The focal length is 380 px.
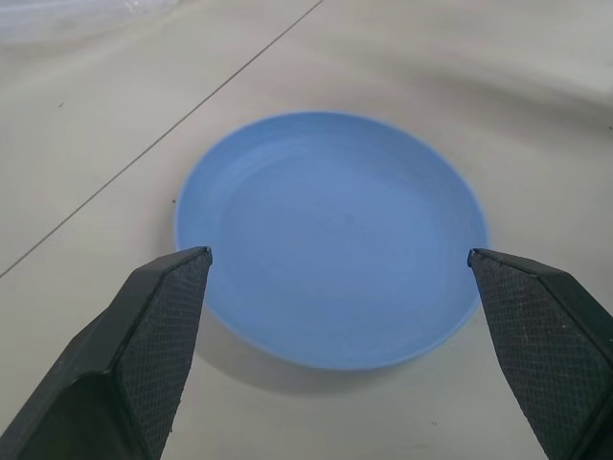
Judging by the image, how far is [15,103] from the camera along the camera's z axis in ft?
0.99

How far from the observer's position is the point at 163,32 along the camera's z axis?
15.11 inches

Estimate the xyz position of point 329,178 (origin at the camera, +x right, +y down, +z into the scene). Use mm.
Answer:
(17, -38, 270)

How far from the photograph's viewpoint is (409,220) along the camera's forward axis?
0.25 m

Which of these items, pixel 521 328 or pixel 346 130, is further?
pixel 346 130

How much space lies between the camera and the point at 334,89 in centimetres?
34.7

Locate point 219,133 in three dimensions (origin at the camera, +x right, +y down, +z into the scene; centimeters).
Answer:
(-6.8, -7.7, 29.6)

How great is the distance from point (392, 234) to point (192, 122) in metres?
0.18

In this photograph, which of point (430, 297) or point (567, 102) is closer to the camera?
point (430, 297)

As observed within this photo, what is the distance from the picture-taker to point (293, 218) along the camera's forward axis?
0.25 meters

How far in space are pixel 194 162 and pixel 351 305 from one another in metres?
0.15

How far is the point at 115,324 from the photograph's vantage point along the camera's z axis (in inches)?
2.51

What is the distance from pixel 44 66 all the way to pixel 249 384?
1.112 feet

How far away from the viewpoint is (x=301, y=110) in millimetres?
322

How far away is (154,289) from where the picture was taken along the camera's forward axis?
0.07 metres

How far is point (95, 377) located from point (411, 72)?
0.39 meters

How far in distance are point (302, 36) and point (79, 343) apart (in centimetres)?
41.2

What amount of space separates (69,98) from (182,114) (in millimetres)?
98

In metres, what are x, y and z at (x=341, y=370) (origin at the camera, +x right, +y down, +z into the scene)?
(0.017, 0.069, 0.188)

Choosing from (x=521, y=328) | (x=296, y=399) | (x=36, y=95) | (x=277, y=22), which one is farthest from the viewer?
(x=277, y=22)

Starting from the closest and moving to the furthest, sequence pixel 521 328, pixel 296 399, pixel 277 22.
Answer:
pixel 521 328 < pixel 296 399 < pixel 277 22

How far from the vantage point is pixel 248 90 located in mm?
335

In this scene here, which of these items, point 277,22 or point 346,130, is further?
point 277,22
